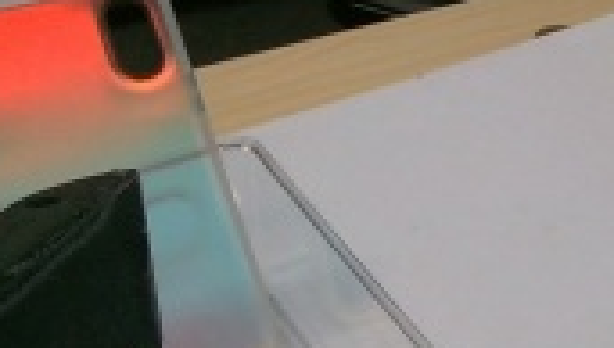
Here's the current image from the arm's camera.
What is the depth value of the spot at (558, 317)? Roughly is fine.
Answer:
0.32 m
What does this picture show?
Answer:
A blurry close-up shows a clear plastic item with red and bluish tints, a black part at the lower left, and a white surface beside a strip of light wood.
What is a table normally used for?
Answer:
A table is normally used for holding things at a convenient height while people work or eat.
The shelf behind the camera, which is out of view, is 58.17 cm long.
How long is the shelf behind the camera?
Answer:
The shelf behind the camera is 58.17 cm long.
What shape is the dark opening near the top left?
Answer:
A rounded, elongated slot
